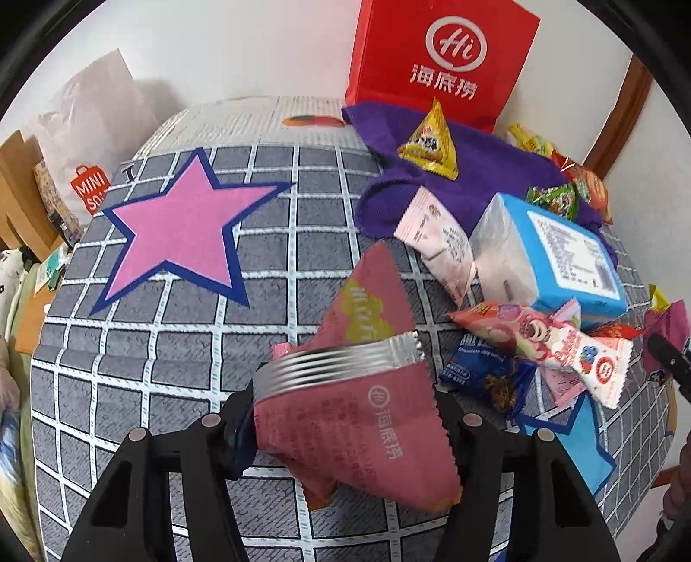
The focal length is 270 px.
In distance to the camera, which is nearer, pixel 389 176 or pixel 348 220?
pixel 389 176

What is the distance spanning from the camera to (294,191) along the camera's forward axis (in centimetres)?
20.4

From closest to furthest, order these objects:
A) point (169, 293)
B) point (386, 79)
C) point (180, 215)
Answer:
point (169, 293)
point (180, 215)
point (386, 79)

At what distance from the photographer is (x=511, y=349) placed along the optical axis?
0.124 metres

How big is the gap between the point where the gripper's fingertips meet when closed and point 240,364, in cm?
5.3

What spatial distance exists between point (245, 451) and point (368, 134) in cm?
28.2

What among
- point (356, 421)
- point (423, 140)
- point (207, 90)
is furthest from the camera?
point (207, 90)

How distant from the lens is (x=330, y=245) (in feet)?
0.588

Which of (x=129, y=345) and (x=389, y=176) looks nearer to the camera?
(x=129, y=345)

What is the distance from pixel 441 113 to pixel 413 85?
0.092 meters

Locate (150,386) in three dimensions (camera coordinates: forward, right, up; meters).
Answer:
(0.113, -0.105, -0.047)

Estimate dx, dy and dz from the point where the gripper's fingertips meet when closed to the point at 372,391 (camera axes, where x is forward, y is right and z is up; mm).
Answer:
(-64, 8, 11)

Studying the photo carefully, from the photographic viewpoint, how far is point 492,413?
132 mm

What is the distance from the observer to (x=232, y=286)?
0.154 metres

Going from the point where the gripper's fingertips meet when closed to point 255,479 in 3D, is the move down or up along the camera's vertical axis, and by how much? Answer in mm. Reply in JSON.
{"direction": "down", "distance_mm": 52}

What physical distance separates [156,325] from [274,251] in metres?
0.091

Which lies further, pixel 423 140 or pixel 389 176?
pixel 423 140

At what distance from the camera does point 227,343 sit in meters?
0.135

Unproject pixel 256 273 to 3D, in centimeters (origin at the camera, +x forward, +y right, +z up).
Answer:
(16.1, -5.3, 1.7)

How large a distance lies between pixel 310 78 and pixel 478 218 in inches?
14.29

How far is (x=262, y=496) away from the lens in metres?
0.098

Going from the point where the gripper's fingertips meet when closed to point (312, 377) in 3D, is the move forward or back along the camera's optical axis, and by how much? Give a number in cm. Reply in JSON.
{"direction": "back", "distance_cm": 6.1}

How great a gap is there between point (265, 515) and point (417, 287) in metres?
0.162

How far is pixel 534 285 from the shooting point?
4.83 inches

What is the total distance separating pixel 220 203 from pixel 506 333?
0.728 ft

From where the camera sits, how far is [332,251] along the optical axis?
0.177 meters

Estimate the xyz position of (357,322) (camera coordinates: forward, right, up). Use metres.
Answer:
(0.074, 0.005, -0.006)
